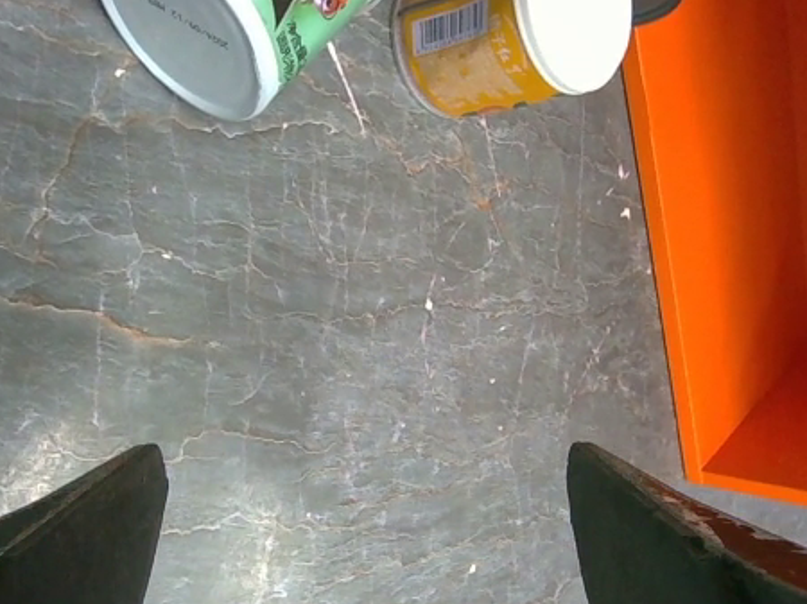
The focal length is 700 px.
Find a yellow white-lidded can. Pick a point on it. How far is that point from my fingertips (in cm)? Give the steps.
Where the fingertips would meet: pixel (361, 458), depth ≈ 14.9 cm
Yellow white-lidded can: pixel (519, 20), depth ≈ 24.6 cm
Ahead = object depth − fingertip depth = 24.6 − 14.9 = 9.7 cm
Right of the fingertips ≈ 5.4 cm
Down from the fingertips ≈ -14.2 cm
Distance = √(ahead² + right² + down²) = √(9.7² + 5.4² + (-14.2)²) = 18.0 cm
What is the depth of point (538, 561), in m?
0.40
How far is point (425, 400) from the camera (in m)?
0.33
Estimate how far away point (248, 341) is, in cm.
26.1
